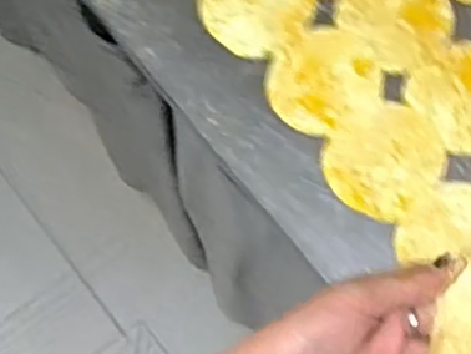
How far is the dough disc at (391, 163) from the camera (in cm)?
57.9
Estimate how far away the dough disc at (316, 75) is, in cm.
59.8
